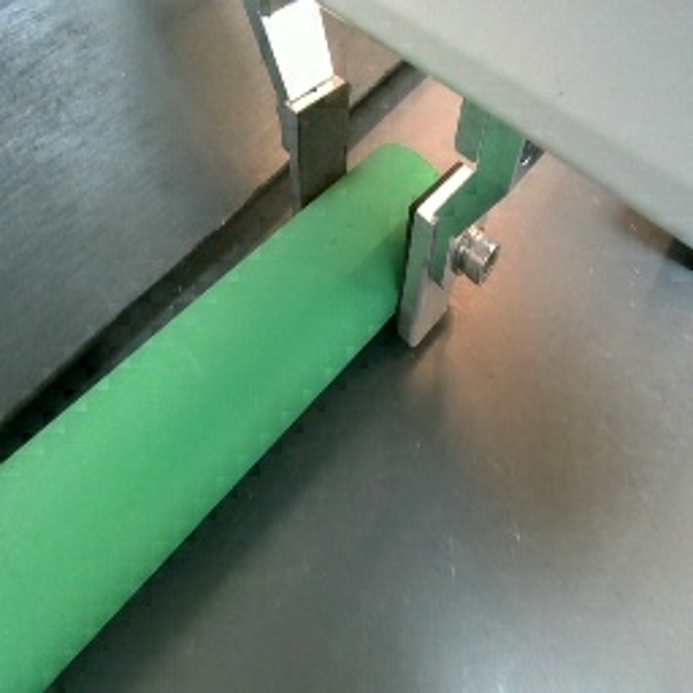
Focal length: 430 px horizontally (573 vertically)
The surface at (401,556) and the surface at (599,366) are 7.9 cm apart.
The distance from the surface at (96,669) to the surface at (561,339) is 15.2 cm.
In this image, the depth of the surface at (599,366) is roughly 13.4 cm.
A straight line from the surface at (569,415) to the surface at (542,659) would be 5.4 cm long.
From the lens, the surface at (96,669) is about 10.3 cm away.
Comparing the surface at (401,556) and the surface at (561,339), the smaller distance from the camera belongs to the surface at (401,556).
